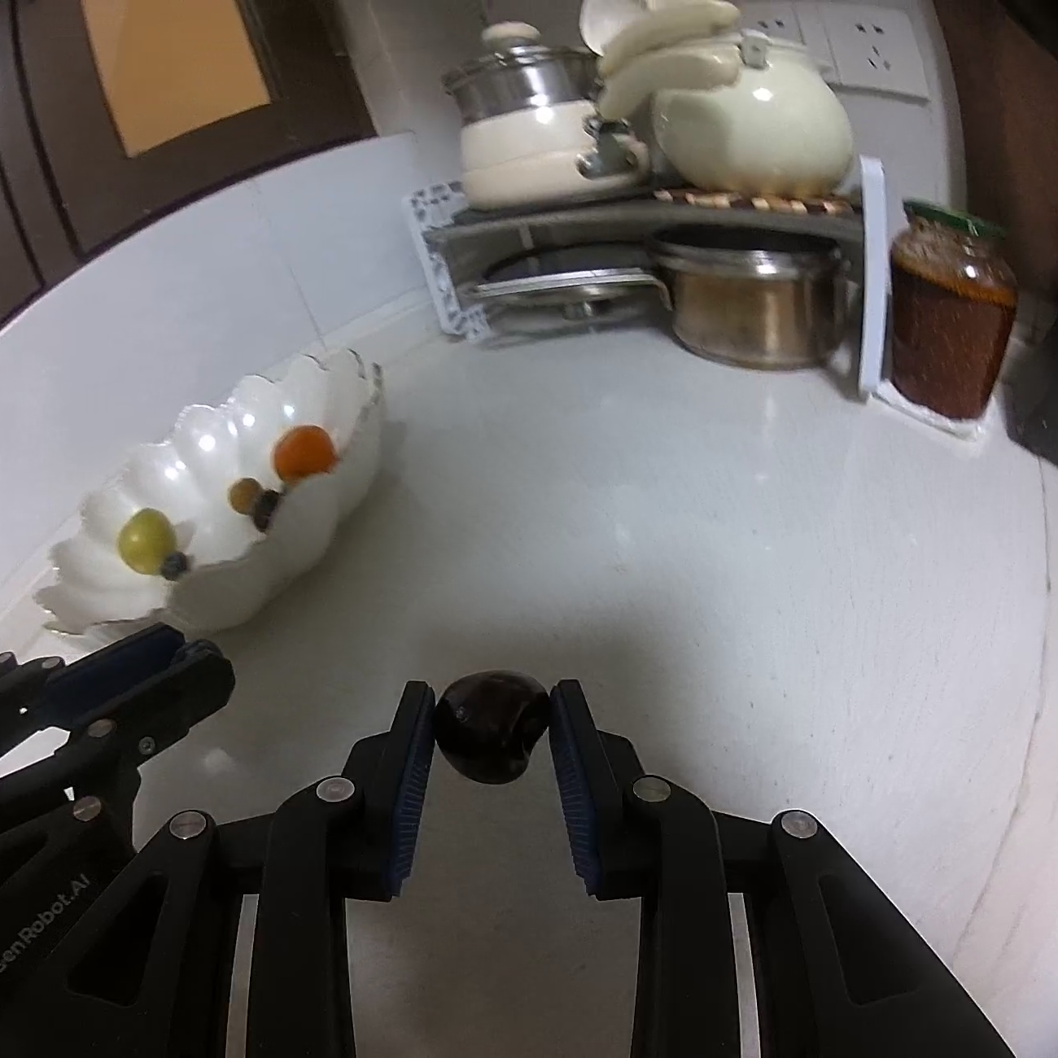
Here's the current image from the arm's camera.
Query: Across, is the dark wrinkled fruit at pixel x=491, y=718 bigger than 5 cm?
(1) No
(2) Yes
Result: 1
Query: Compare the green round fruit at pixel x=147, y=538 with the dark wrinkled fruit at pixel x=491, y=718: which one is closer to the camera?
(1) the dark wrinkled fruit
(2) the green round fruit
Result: 1
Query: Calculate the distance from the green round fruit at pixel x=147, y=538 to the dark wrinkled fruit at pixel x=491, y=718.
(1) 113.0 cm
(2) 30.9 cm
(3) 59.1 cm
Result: 2
